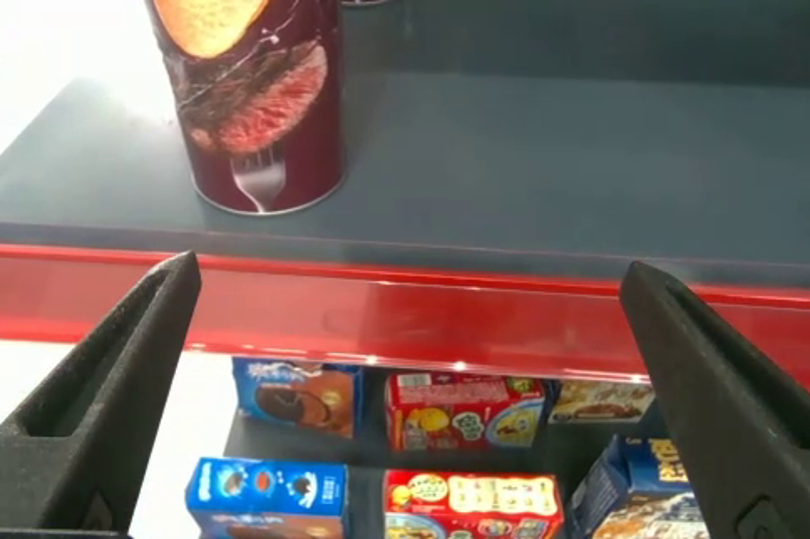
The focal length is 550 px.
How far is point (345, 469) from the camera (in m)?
0.51
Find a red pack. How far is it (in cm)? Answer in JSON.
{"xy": [451, 409], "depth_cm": 56.1}
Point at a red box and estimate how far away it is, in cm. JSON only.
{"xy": [454, 511], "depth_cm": 48.2}
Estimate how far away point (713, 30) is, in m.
0.33
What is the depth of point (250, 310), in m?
0.22
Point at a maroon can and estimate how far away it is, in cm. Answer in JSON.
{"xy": [250, 49], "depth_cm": 17.8}
